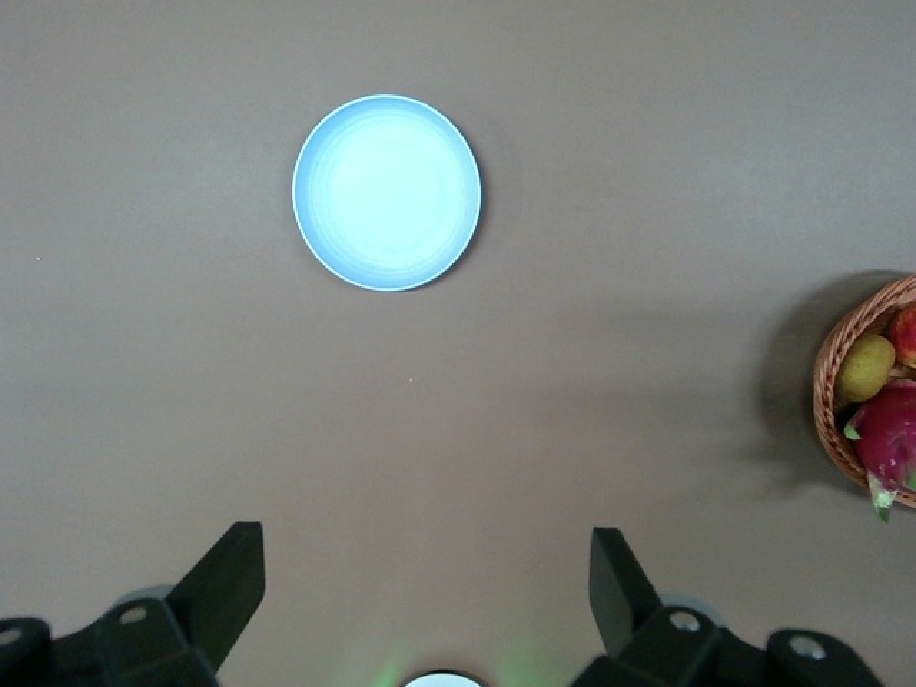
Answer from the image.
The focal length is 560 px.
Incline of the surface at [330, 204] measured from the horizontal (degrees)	13°
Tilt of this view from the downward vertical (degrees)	11°
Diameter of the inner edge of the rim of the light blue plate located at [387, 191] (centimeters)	18.5 cm
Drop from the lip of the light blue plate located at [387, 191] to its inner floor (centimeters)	1.5 cm
